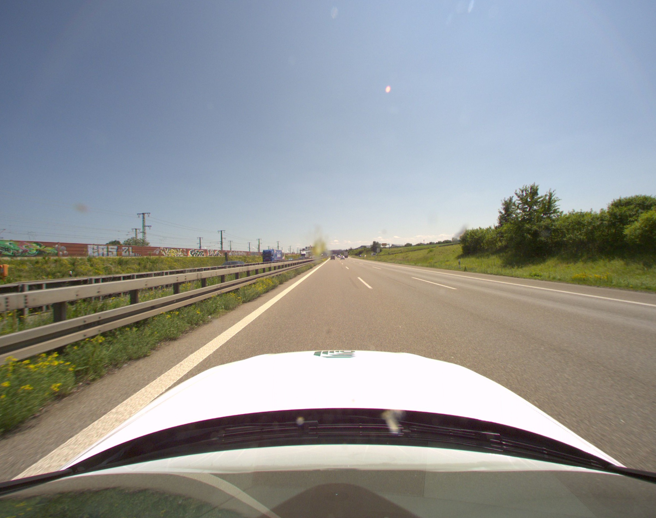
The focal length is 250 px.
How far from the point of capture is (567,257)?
22.1 m

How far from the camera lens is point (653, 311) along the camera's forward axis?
6492mm

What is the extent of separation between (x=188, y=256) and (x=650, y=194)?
253 ft

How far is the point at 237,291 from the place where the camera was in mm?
9381

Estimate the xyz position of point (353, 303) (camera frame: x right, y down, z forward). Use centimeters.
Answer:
(81, 140, 808)

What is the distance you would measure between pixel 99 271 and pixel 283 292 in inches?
1524

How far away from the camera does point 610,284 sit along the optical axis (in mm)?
11919

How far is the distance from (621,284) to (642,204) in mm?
13234

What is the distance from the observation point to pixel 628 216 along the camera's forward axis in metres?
18.7

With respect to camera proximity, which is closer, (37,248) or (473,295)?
(473,295)

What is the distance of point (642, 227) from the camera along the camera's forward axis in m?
16.9

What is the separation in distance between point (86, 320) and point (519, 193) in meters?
35.2

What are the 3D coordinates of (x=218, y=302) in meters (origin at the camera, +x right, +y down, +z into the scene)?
(-2.99, 1.16, 6.97)

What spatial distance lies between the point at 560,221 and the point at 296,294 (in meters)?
25.8

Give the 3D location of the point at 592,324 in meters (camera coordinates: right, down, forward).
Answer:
(5.54, 1.37, 5.26)

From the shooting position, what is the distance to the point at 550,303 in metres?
7.68

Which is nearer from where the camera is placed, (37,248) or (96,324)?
(96,324)

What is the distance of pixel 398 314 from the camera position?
254 inches

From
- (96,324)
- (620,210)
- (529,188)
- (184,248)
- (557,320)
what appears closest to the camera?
(96,324)

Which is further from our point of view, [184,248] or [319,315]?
[184,248]

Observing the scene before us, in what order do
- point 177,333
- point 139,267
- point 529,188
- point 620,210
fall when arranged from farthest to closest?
1. point 139,267
2. point 529,188
3. point 620,210
4. point 177,333

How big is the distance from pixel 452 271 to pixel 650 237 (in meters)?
12.5

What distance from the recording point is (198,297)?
21.5 feet
